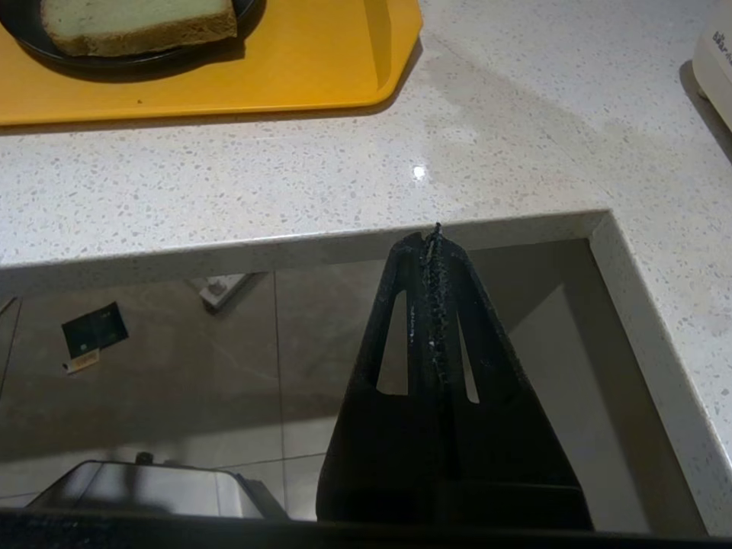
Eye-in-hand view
How far is the point at (380, 161) from where the picture was taken? Measure in mm.

342

How far is the point at (7, 255) from where the picture was taken? Measure in mm.

294

How far is the point at (181, 399) from where the picture was taken? Measure in mm.

1122

